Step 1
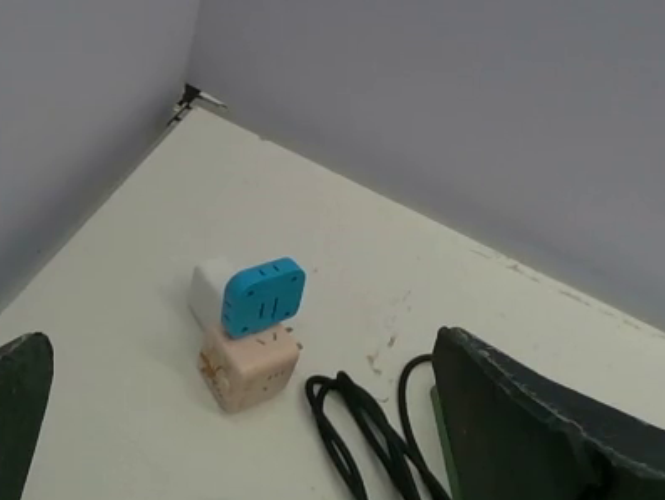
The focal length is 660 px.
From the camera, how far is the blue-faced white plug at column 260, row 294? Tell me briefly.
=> Approximately 48.0 cm.
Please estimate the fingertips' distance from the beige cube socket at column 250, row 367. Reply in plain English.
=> Around 34.6 cm to the beige cube socket at column 250, row 367.
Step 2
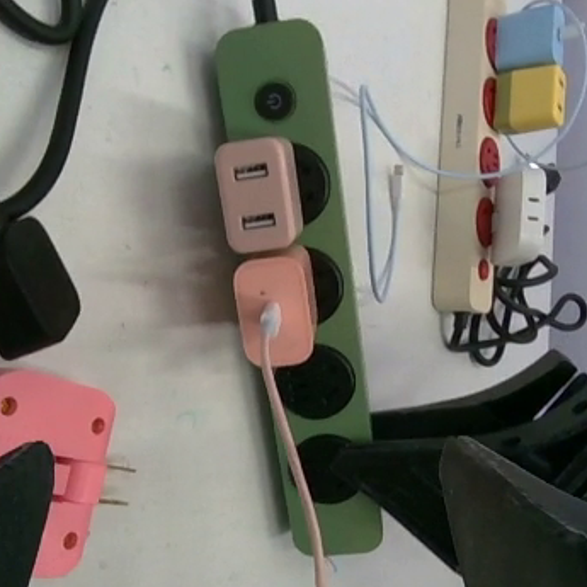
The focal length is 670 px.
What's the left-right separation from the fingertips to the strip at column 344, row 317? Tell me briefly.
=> That's 3.6 cm right.
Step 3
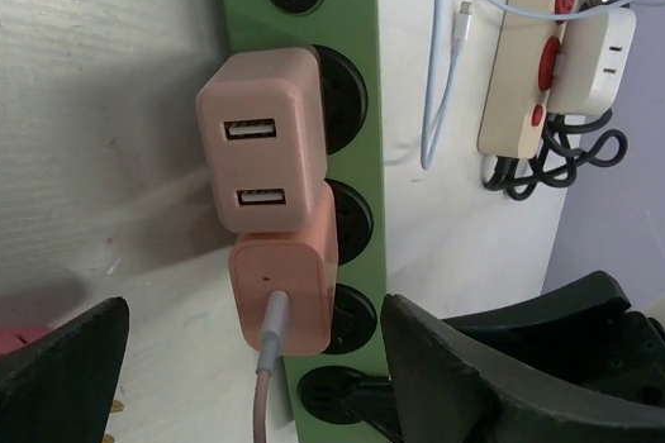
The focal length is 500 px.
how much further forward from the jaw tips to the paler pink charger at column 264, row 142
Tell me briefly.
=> It's 1.4 cm.
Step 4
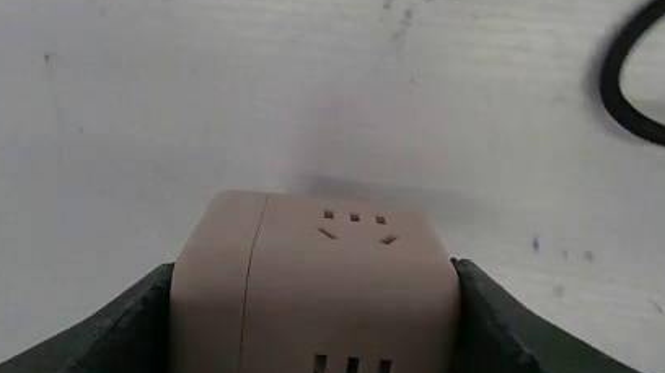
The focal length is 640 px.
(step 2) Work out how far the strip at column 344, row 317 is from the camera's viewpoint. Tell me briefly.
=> 29.9 cm.
